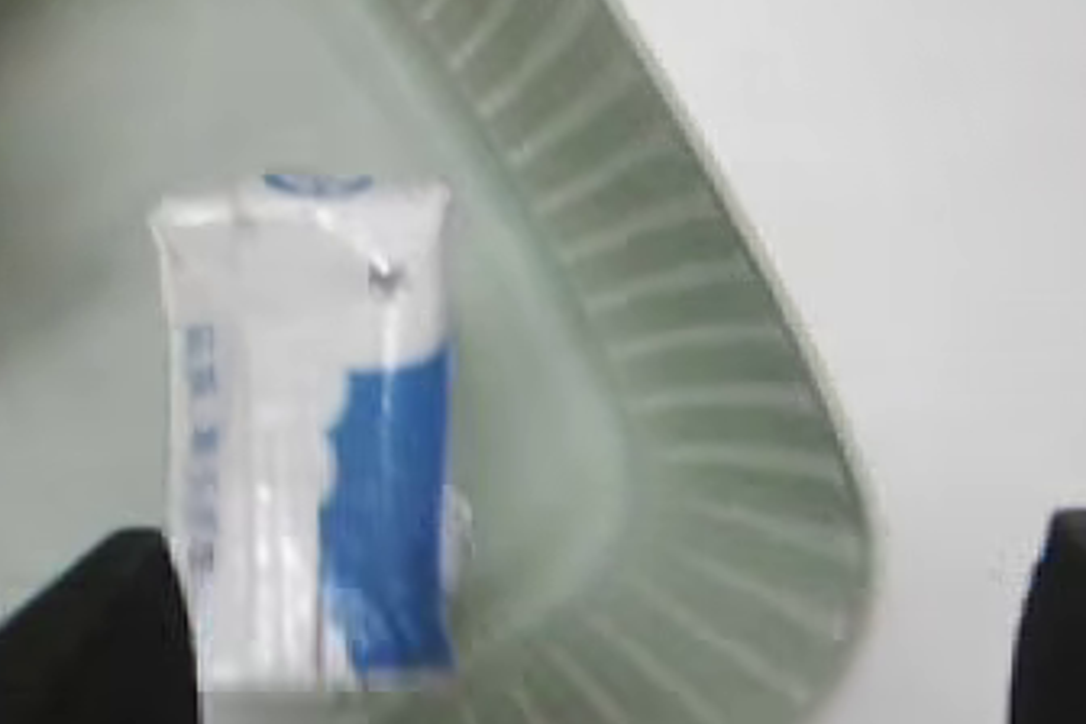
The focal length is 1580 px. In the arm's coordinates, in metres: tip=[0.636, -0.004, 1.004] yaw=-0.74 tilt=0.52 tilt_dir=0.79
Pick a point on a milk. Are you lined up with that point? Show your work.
Milk: pixel (311, 428)
Where the gripper would land: (575, 533)
Offset right in the image ~ -0.039 m
Offset up in the image ~ 0.020 m
Image right, in the arm's axes = (cos(yaw), sin(yaw)) = (cos(-0.74), sin(-0.74)) = (0.738, -0.674)
Image up, in the arm's axes = (-sin(yaw), cos(yaw)) = (0.674, 0.738)
Move = offset right * image right + offset up * image up = -0.039 * (0.738, -0.674) + 0.020 * (0.674, 0.738) = (-0.015, 0.041) m
New position = tip + move = (0.636, -0.004) + (-0.015, 0.041) = (0.621, 0.037) m
Distance to move = sqrt((-0.015)**2 + 0.041**2) = 0.044 m
Lined up (within 0.02 m)? 0.044 >= 0.02, so no
